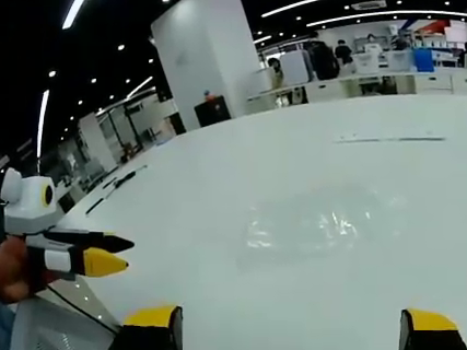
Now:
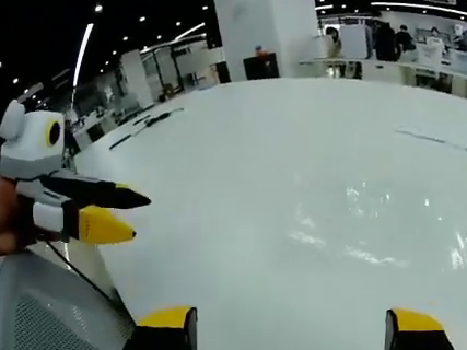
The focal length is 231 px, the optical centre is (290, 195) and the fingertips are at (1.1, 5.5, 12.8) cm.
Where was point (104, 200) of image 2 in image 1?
[98, 244]
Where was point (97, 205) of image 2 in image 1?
[95, 247]
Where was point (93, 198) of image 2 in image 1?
[89, 243]
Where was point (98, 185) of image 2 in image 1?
[90, 235]
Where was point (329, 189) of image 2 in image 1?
[291, 206]
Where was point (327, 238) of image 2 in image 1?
[297, 248]
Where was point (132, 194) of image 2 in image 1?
[118, 239]
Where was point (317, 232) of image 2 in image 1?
[287, 245]
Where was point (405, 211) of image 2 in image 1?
[365, 209]
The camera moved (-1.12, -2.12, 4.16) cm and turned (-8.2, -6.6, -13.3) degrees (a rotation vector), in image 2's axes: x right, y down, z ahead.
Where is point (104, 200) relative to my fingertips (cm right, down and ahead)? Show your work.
In image 1: (98, 244)
Lens distortion: too large to triangulate
Estimated depth ≈ 18.9 cm
Right of the camera ≈ -20.0 cm
Down from the camera ≈ 0.5 cm
From the fingertips = (right, down, depth) - fingertips = (-20.0, 0.5, 18.9) - (1.1, 5.5, 12.8) = (-21.1, -5.0, 6.1) cm
Is that point where the fingertips would close? no
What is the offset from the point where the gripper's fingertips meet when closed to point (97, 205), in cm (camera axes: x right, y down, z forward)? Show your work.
In image 1: (95, 247)
Lens distortion: too large to triangulate
Estimated depth ≈ 18.4 cm
Right of the camera ≈ -20.7 cm
Down from the camera ≈ 1.0 cm
From the fingertips = (right, down, depth) - fingertips = (-20.7, 1.0, 18.4) - (1.1, 5.5, 12.8) = (-21.8, -4.5, 5.6) cm
Is that point where the fingertips would close? no
